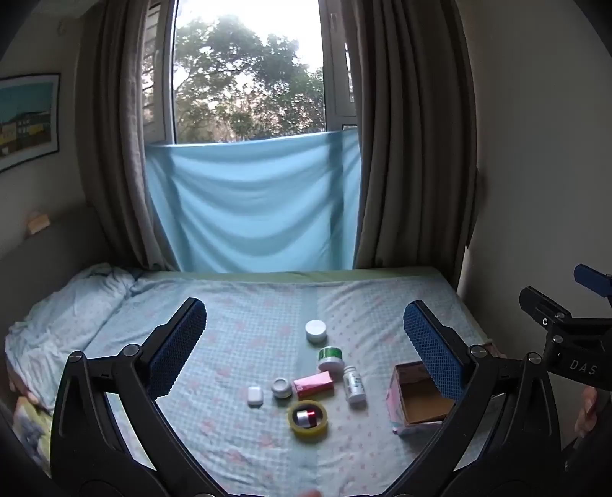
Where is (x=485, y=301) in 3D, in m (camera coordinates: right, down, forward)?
(0.811, 0.301, 0.803)

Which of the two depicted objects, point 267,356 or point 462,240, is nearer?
point 267,356

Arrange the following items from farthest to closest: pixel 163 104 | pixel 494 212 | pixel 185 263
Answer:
pixel 185 263
pixel 163 104
pixel 494 212

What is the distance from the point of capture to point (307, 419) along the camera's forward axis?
1.403 ft

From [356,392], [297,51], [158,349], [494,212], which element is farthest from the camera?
[297,51]

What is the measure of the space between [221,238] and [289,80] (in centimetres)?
93.9

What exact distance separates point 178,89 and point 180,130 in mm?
260

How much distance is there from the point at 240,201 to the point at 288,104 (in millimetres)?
564

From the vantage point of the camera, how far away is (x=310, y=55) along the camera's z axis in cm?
94.0

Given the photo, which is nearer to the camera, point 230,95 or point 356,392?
point 356,392

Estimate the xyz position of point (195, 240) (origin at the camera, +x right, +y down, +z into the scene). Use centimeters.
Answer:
(-66.8, 3.7, 130.9)

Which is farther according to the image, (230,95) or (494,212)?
(230,95)

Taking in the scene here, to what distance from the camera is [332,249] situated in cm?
130.1

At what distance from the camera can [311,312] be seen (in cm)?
84.4

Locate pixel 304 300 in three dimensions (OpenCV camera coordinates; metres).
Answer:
(-0.008, 0.260, 0.907)

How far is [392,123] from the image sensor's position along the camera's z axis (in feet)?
2.726

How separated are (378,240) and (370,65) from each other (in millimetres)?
784

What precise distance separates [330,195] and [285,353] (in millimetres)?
792

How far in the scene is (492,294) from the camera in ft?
2.496

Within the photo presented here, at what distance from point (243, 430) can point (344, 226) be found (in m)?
1.040

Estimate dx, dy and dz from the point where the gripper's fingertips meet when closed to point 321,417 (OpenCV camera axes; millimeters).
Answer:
(38, 409, 312)

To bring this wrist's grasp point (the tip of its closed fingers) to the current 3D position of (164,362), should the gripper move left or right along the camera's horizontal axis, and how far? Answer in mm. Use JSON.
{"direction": "left", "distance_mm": 57}

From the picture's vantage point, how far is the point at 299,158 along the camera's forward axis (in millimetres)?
1116

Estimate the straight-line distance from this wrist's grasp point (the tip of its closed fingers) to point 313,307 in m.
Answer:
0.776

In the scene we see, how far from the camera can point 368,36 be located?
69.4 centimetres

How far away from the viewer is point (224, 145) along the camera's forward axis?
1098mm

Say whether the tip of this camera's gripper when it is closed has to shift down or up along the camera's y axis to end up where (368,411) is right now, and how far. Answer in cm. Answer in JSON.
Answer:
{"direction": "down", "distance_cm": 42.1}
